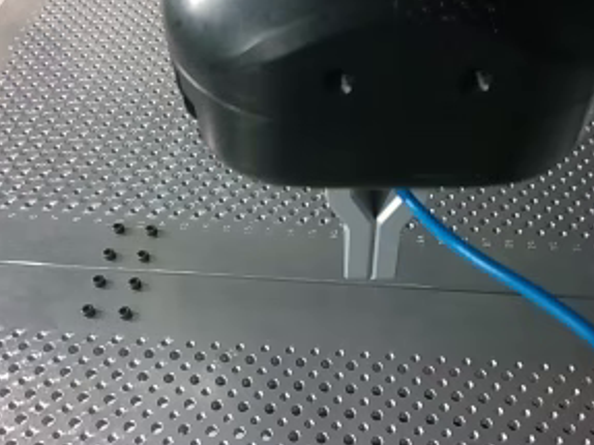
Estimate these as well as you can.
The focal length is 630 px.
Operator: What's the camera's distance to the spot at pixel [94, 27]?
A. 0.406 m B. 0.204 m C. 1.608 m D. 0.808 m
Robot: D
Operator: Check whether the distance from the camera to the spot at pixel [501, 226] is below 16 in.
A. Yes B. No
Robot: B
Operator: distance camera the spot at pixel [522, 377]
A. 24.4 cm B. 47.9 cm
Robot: B
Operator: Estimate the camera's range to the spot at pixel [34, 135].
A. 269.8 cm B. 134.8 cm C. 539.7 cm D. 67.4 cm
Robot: D
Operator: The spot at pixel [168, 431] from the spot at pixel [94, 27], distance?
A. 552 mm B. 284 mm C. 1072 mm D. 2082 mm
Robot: A
